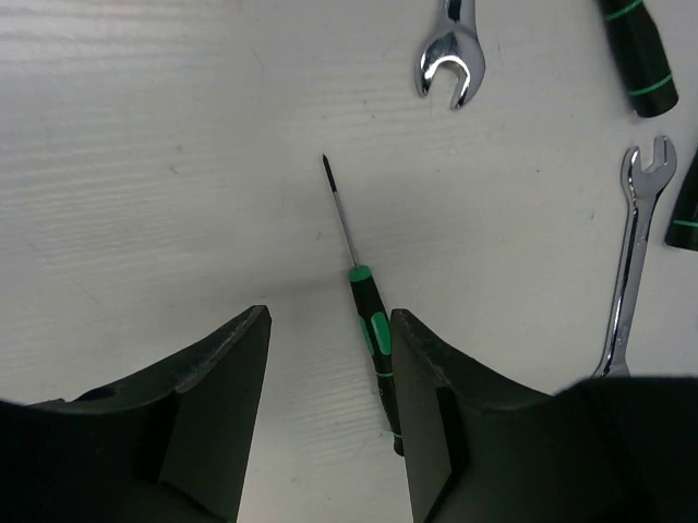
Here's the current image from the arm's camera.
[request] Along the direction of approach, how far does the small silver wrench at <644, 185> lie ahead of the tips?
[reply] Estimated 8.5 cm.
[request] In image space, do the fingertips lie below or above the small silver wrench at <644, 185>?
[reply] The fingertips appear below the small silver wrench at <644, 185> in the photo.
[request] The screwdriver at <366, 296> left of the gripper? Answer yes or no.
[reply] No
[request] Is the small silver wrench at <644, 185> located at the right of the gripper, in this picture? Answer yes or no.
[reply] Yes
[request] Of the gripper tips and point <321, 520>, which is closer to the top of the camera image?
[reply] The gripper tips are nearer the top of the camera image than point <321, 520>.
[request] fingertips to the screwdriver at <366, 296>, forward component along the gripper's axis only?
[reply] Around 2.4 cm forward.
